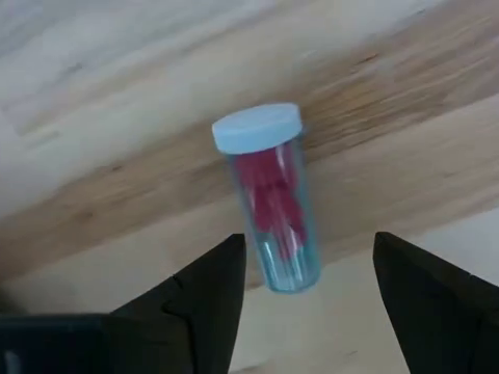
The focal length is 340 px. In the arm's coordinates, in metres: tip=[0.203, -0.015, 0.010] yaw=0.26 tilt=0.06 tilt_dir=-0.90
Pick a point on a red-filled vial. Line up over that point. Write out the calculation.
Red-filled vial: at (273, 197)
Spot straight below the gripper: (307, 234)
Error right in the image ≈ -0.011 m
Error up in the image ≈ 0.015 m
Image right, in the arm's axes = (cos(yaw), sin(yaw)) = (cos(0.26), sin(0.26)) = (0.966, 0.257)
Image up, in the arm's axes = (-sin(yaw), cos(yaw)) = (-0.257, 0.966)
Move = error right × image right + error up × image up = -0.011 × (0.966, 0.257) + 0.015 × (-0.257, 0.966) = (-0.014, 0.012) m
New position = tip + move = (0.203, -0.015) + (-0.014, 0.012) = (0.189, -0.003) m
Distance to move = √((-0.014)² + 0.012²) = 0.018 m
Lined up before moving (within 0.02 m)? 0.018 < 0.02, so yes
